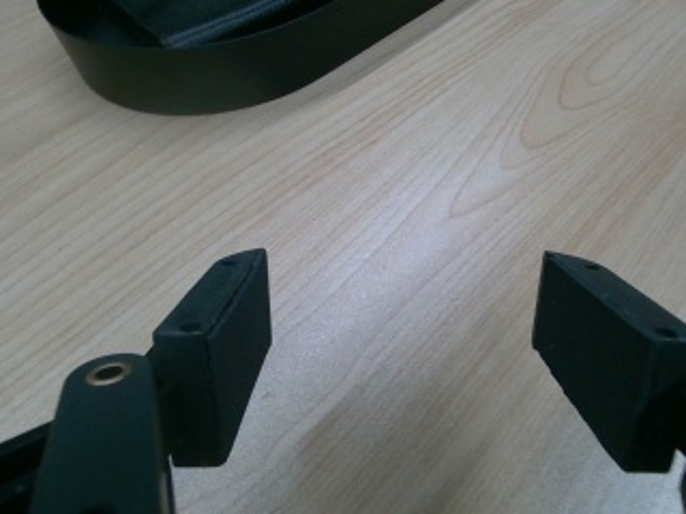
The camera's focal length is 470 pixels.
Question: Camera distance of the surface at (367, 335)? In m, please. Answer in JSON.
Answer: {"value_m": 0.137}

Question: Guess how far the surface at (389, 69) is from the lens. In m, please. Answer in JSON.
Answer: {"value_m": 0.210}

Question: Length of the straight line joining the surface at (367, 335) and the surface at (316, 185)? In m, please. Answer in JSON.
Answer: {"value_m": 0.064}

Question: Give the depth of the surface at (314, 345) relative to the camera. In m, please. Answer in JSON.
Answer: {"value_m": 0.136}

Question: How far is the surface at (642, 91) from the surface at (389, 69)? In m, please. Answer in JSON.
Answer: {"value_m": 0.107}

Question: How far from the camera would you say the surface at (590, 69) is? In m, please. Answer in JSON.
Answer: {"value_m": 0.199}

